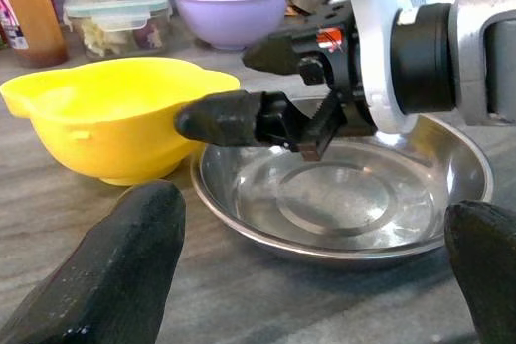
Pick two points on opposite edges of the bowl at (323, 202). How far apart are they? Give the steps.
True size ≈ 13.6 cm
Edge pixels: (220, 217), (492, 179)
Size in the image = √((492 − 220)² + (217 − 179)²) = 275 px
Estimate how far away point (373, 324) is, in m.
0.17
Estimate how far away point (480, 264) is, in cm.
8.4
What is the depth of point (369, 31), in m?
0.15
